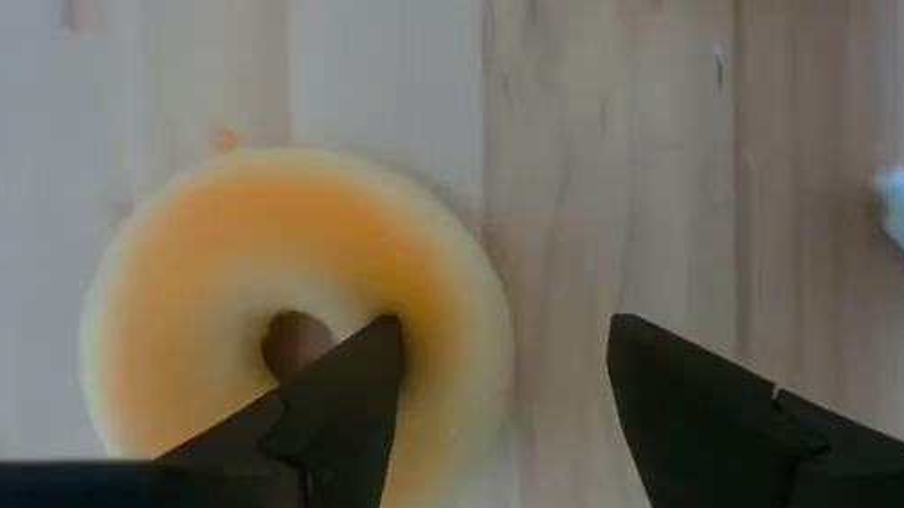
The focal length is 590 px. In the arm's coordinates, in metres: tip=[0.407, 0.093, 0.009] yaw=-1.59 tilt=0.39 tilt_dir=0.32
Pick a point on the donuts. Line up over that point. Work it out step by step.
Donuts: at (175, 343)
Where the gripper would land: (515, 329)
Error right in the picture ≈ -0.072 m
Error up in the picture ≈ -0.002 m
Picture right, in the arm's axes = (cos(yaw), sin(yaw)) = (cos(-1.59), sin(-1.59)) = (-0.019, -1.000)
Picture up, in the arm's axes = (-sin(yaw), cos(yaw)) = (1.000, -0.019)
Move = error right × picture right + error up × picture up = -0.072 × (-0.019, -1.000) + (-0.002) × (1.000, -0.019) = (-0.001, 0.072) m
Goal = tip + move = (0.407, 0.093) + (-0.001, 0.072) = (0.406, 0.165) m
Distance to move = √((-0.001)² + 0.072²) = 0.072 m
Already lined up (within 0.02 m)? 0.072 ≥ 0.02, so no
